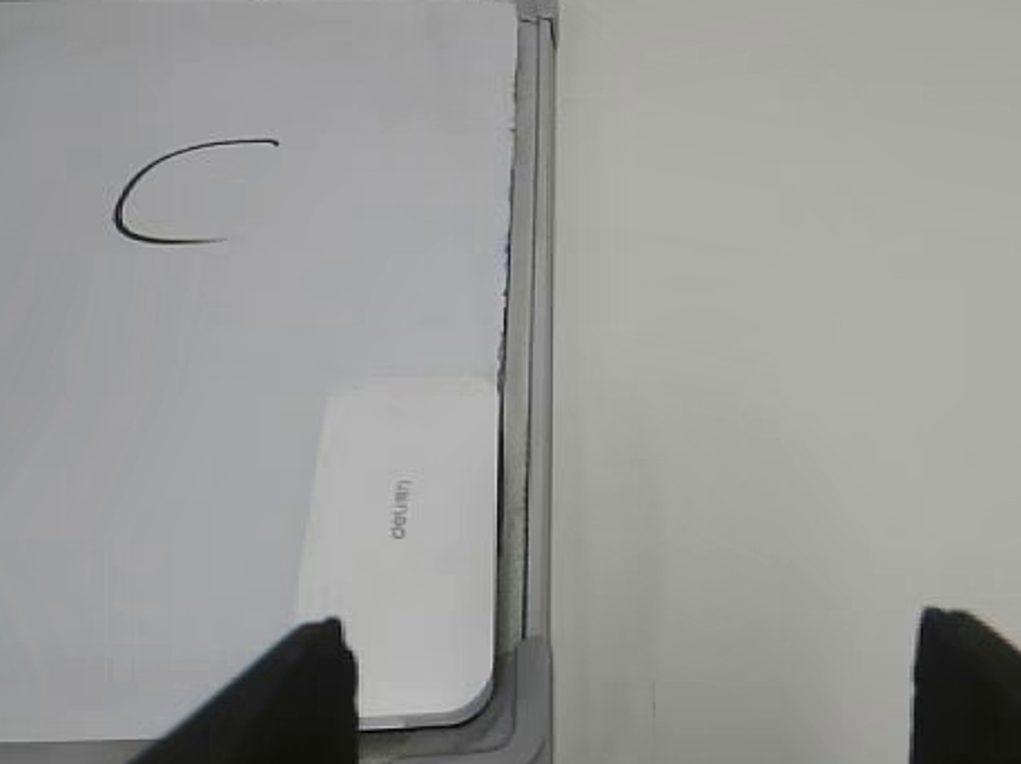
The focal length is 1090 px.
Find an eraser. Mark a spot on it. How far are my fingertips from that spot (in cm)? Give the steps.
Where the fingertips would meet: pixel (632, 691), depth ≈ 12.1 cm
Eraser: pixel (406, 542), depth ≈ 35.9 cm
Forward = object depth - fingertip depth = 35.9 - 12.1 = 23.8 cm
Right of the fingertips ≈ -7.6 cm
Down from the fingertips ≈ 0.1 cm
Straight-line distance = sqrt(forward^2 + right^2 + down^2) = sqrt(23.8^2 + (-7.6)^2 + 0.1^2) = 25.0 cm
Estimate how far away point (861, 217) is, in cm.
49.1
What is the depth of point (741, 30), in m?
0.580
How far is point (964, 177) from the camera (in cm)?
50.8
